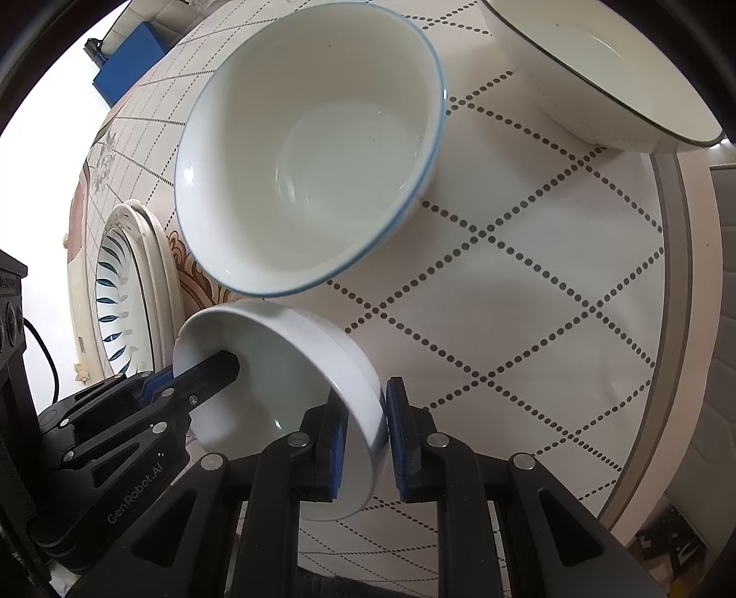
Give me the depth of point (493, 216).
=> 10.8 cm
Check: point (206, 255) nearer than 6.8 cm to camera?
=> No
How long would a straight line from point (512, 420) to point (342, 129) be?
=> 17.2 cm
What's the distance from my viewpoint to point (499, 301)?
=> 11.4 cm
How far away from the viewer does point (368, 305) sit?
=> 13.8 cm
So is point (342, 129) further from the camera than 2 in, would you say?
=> Yes
